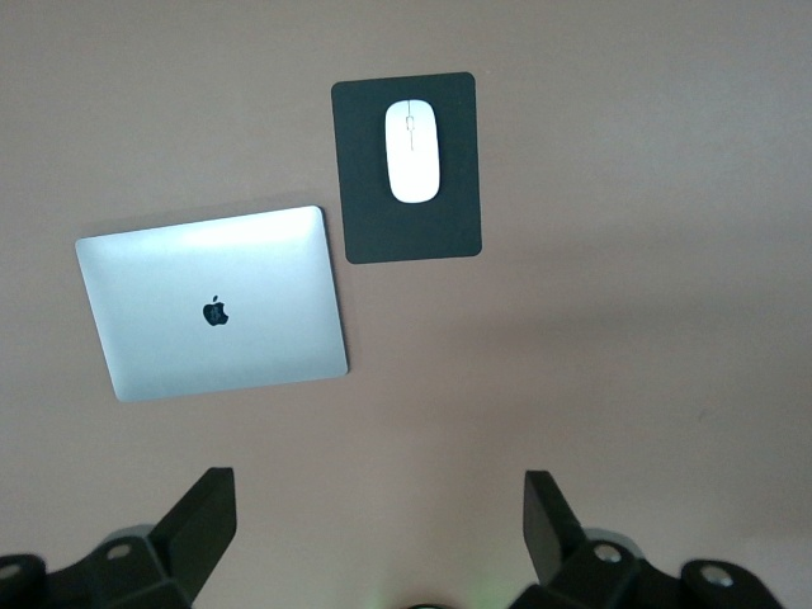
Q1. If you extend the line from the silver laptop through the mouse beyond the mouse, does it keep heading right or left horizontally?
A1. right

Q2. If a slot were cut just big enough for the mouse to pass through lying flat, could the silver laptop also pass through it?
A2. no

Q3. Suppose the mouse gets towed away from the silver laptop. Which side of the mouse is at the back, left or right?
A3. left

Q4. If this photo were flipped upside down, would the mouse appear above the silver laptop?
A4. no

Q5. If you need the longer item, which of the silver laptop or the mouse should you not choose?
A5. the mouse

